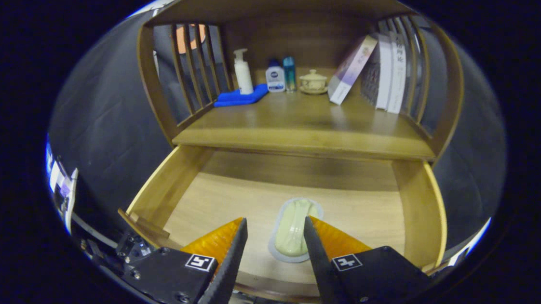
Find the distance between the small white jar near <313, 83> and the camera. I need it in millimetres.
392 millimetres
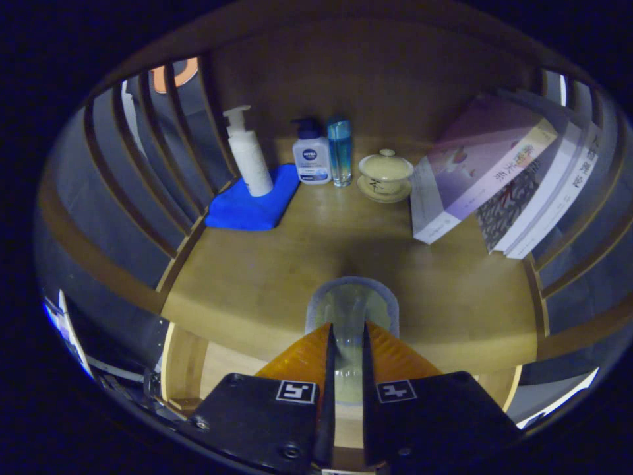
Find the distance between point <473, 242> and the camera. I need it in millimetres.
236 millimetres
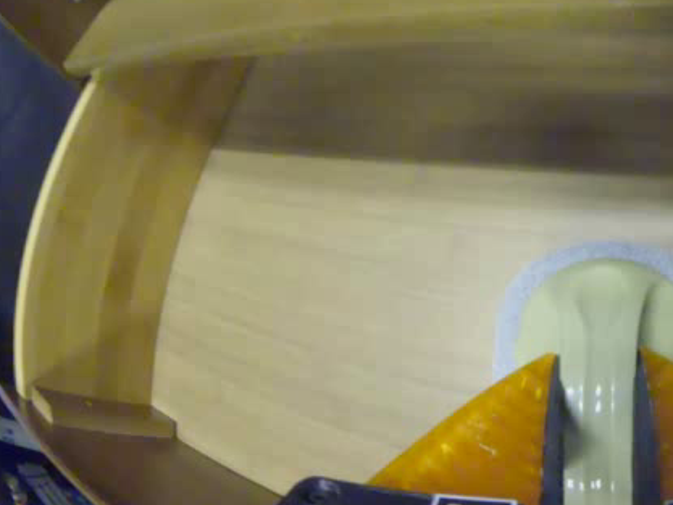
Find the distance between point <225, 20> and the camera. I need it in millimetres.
177 millimetres
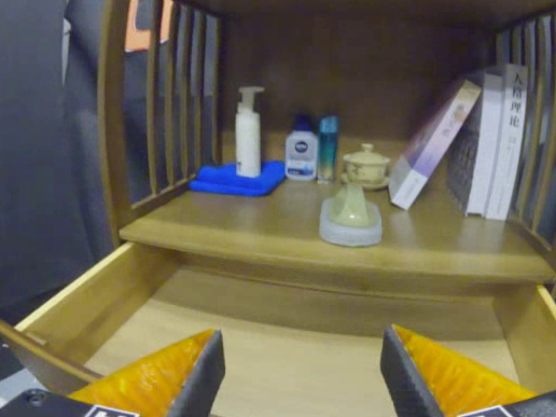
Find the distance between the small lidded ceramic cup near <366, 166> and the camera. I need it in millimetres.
574 millimetres
